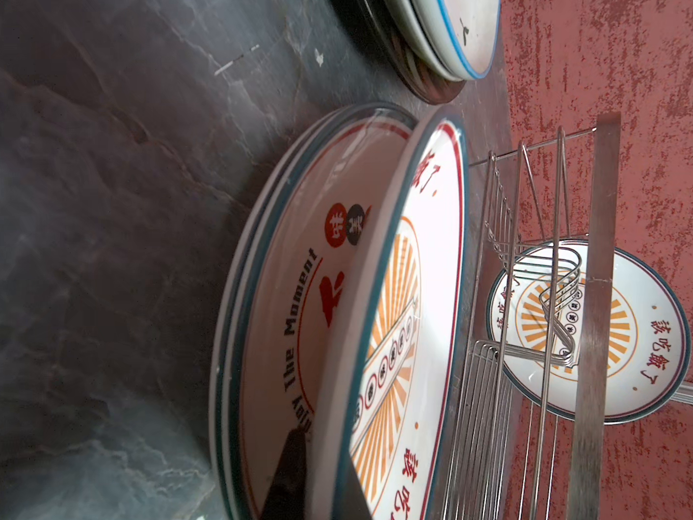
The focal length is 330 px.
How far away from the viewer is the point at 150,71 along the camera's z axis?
3.52 inches

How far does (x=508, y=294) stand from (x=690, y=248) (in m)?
0.49

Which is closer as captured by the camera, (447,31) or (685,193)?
(447,31)

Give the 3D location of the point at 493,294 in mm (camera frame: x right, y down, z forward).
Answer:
(169, 37, 406)

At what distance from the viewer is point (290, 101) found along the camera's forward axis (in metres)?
0.14

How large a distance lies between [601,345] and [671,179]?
0.45 meters

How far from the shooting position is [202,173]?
0.10 metres

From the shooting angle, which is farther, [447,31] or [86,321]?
[447,31]

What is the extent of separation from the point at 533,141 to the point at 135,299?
0.62 meters

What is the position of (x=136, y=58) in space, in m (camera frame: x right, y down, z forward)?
(-0.058, -0.052, 0.086)

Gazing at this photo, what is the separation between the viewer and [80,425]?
80mm

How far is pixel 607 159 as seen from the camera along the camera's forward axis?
255 mm

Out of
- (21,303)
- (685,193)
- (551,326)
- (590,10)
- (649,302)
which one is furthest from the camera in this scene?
(685,193)

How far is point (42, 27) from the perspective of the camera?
0.07m

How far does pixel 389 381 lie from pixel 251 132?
0.415 ft

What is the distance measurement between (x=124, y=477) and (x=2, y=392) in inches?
1.60

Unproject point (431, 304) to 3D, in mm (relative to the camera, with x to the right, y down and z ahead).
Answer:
(52, 26, 216)

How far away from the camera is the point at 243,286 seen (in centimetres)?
8.6

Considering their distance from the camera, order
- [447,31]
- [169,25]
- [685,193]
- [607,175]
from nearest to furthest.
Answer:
[169,25] < [447,31] < [607,175] < [685,193]

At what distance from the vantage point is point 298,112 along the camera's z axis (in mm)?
141

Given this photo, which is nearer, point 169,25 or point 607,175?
point 169,25

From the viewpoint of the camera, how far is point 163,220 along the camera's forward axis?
9.5 centimetres

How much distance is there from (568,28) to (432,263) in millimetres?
432
